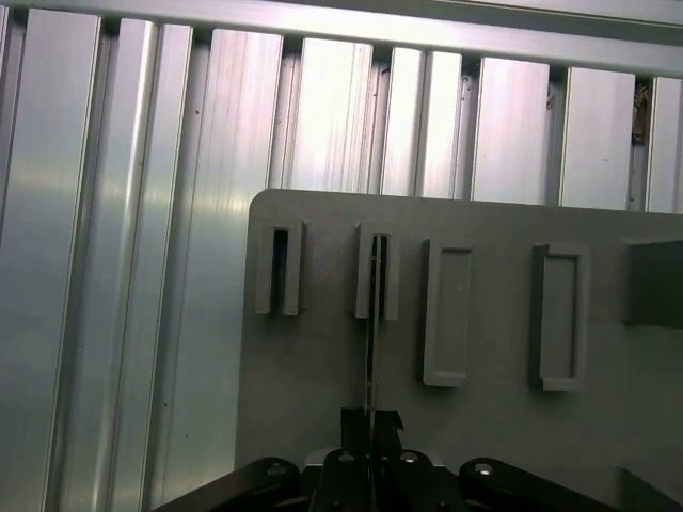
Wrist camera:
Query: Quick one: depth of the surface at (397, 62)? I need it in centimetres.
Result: 18.7
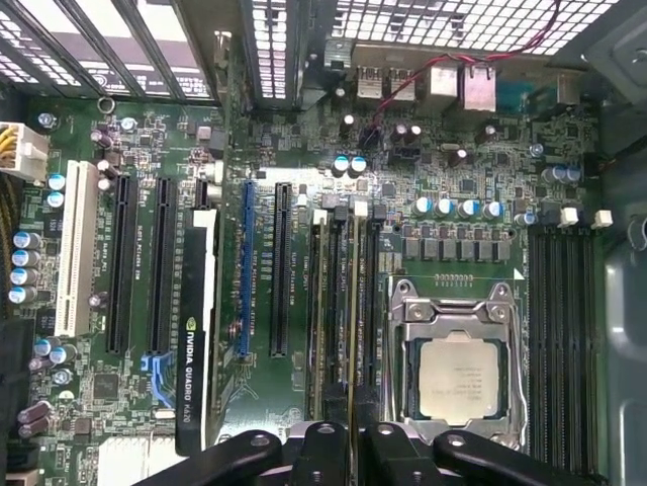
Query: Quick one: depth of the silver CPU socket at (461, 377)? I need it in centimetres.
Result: 21.2
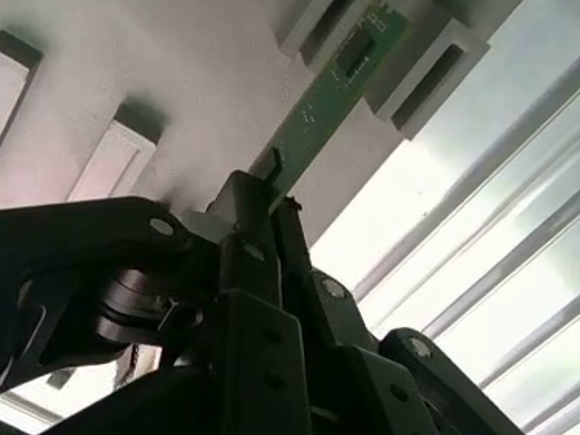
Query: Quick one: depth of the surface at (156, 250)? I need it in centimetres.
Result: 10.9
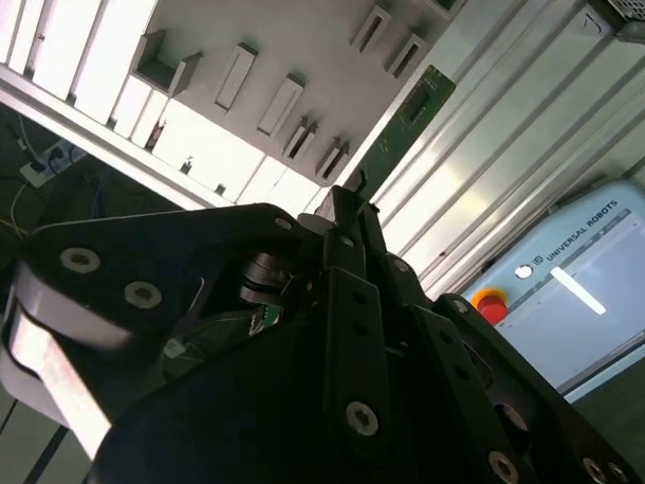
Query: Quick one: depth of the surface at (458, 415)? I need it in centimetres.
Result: 7.4
